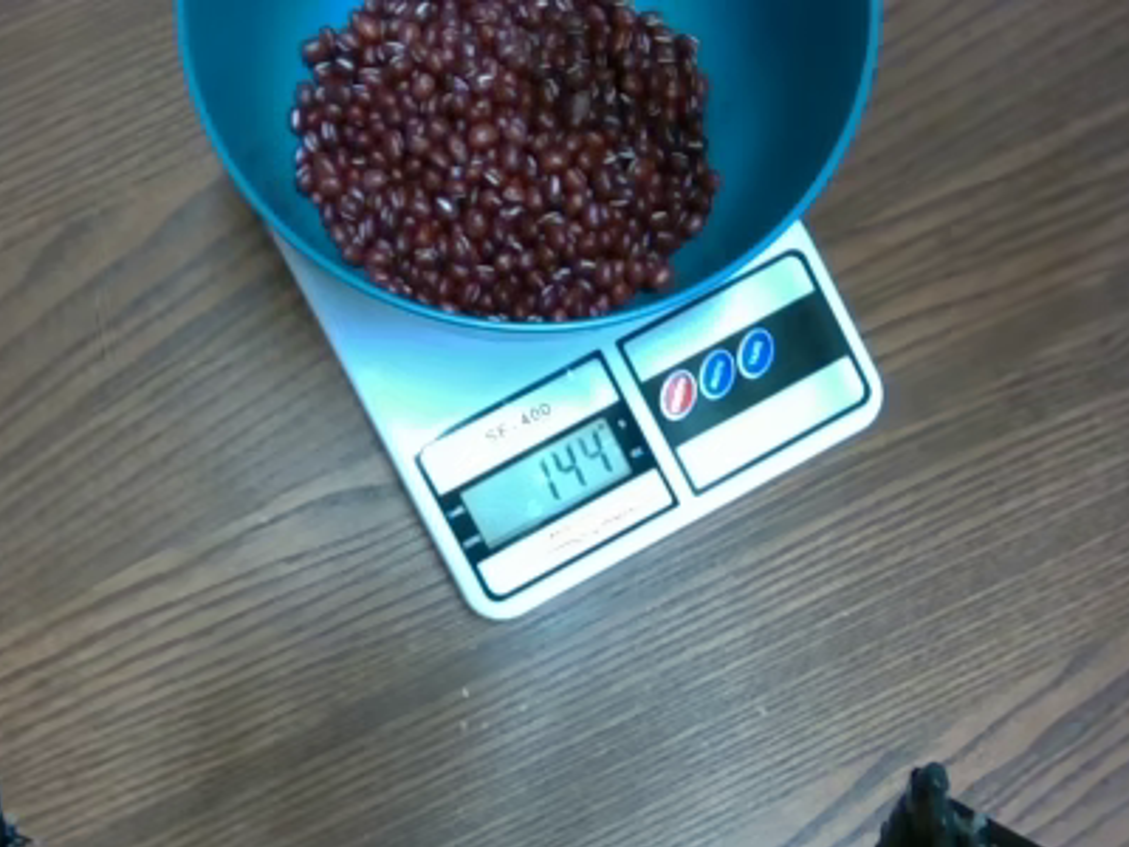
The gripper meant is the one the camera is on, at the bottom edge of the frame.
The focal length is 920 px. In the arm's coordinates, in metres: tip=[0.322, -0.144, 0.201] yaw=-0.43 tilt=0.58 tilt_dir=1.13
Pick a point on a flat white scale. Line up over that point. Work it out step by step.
Flat white scale: pixel (794, 382)
Spot straight below the gripper: (446, 691)
Gap right in the picture ≈ 0.111 m
Gap up in the picture ≈ 0.101 m
Picture right, in the arm's axes = (cos(yaw), sin(yaw)) = (cos(-0.43), sin(-0.43)) = (0.909, -0.417)
Picture up, in the arm's axes = (-sin(yaw), cos(yaw)) = (0.417, 0.909)
Move = gap right × picture right + gap up × picture up = 0.111 × (0.909, -0.417) + 0.101 × (0.417, 0.909) = (0.143, 0.046) m
Target = tip + move = (0.322, -0.144) + (0.143, 0.046) = (0.465, -0.098) m
Length of the move = √(0.143² + 0.046²) = 0.150 m
Lined up to begin with (within 0.02 m)? 0.150 ≥ 0.02, so no
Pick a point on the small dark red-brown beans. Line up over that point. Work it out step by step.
Small dark red-brown beans: pixel (506, 148)
Spot straight below the gripper: (446, 691)
Gap right in the picture ≈ 0.015 m
Gap up in the picture ≈ 0.153 m
Picture right, in the arm's axes = (cos(yaw), sin(yaw)) = (cos(-0.43), sin(-0.43)) = (0.909, -0.417)
Picture up, in the arm's axes = (-sin(yaw), cos(yaw)) = (0.417, 0.909)
Move = gap right × picture right + gap up × picture up = 0.015 × (0.909, -0.417) + 0.153 × (0.417, 0.909) = (0.077, 0.133) m
Target = tip + move = (0.322, -0.144) + (0.077, 0.133) = (0.399, -0.011) m
Length of the move = √(0.077² + 0.133²) = 0.154 m
Lined up to begin with (within 0.02 m)? 0.154 ≥ 0.02, so no
